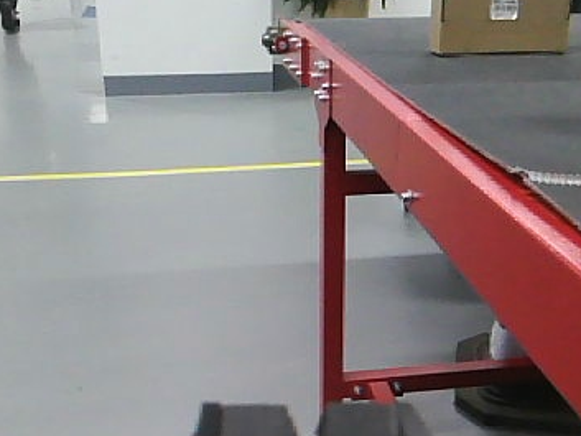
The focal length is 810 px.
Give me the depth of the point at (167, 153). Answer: around 3416 millimeters
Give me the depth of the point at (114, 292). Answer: around 2207 millimeters
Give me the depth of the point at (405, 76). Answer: around 1185 millimeters
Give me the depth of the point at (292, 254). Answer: around 2436 millimeters
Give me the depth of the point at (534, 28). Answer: around 1364 millimeters
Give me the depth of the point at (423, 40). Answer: around 1509 millimeters
